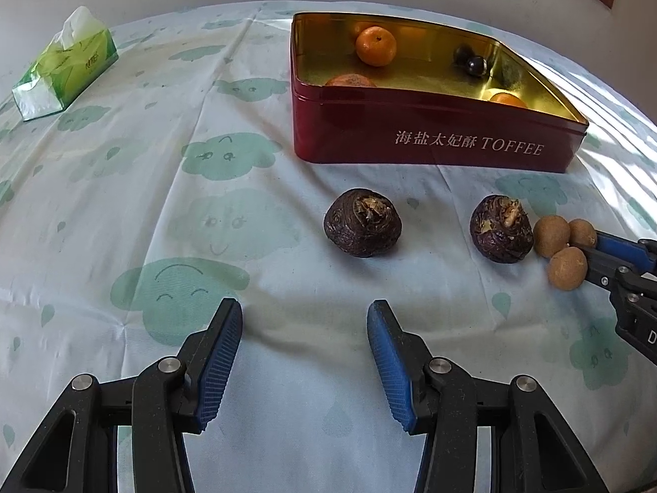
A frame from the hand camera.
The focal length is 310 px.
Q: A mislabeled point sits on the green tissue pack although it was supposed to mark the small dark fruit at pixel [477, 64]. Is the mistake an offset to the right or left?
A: Left
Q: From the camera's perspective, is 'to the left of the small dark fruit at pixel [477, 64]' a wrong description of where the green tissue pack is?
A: No
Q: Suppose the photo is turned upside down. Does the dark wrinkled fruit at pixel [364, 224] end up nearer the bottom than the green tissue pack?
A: No
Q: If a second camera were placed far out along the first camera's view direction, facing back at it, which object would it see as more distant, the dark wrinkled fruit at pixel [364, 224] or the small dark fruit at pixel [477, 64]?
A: The dark wrinkled fruit
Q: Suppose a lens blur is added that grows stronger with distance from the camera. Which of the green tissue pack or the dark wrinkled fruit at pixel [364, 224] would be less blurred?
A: The dark wrinkled fruit
